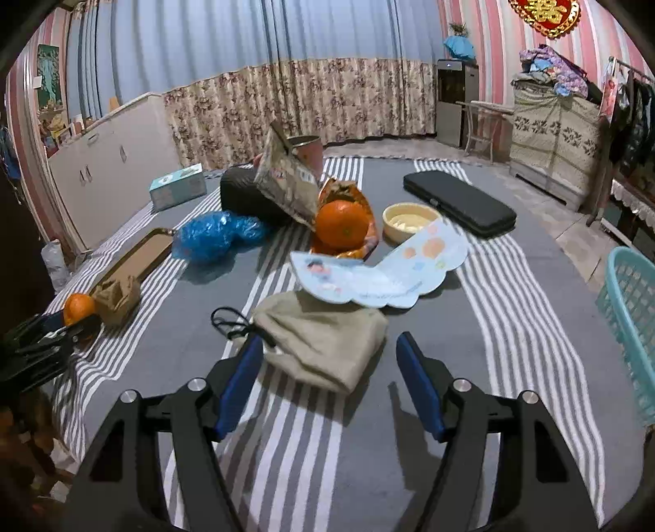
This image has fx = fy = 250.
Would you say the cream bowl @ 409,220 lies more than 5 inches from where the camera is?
Yes.
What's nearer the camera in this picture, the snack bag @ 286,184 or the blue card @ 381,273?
Closer: the blue card
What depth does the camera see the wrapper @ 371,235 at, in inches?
9.5 inches.
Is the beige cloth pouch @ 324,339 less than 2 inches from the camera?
No.
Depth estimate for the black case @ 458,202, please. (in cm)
That's 26.2 centimetres.
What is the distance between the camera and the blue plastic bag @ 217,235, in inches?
I'd say 8.5 inches.
